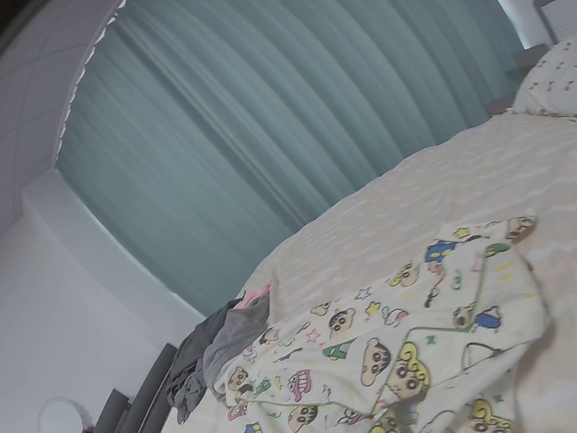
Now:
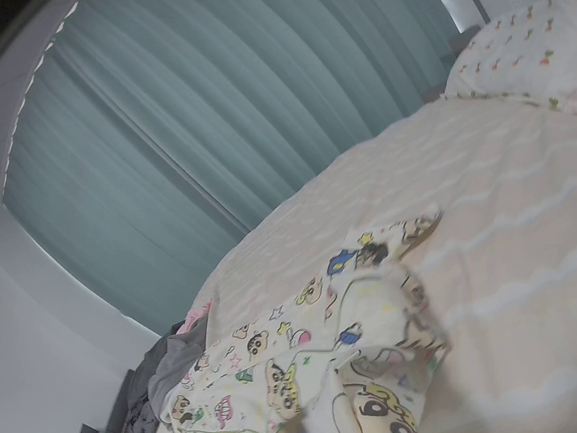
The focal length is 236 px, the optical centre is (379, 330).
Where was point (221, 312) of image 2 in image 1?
[283, 293]
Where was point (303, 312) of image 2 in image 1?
[398, 293]
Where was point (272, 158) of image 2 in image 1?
[335, 155]
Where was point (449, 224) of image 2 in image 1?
[545, 228]
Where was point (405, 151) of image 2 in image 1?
[483, 159]
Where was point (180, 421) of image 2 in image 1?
[239, 392]
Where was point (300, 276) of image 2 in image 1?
[386, 262]
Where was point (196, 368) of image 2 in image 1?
[262, 341]
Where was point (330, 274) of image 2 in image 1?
[428, 261]
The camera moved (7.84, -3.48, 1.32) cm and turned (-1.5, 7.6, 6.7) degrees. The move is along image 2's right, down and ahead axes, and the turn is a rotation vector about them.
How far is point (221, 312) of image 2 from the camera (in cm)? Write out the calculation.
In image 1: (283, 293)
Lens distortion: too large to triangulate
Estimated depth ≈ 59.2 cm
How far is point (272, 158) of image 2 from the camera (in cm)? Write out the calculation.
In image 1: (335, 155)
Lens distortion: too large to triangulate
Estimated depth ≈ 108.0 cm
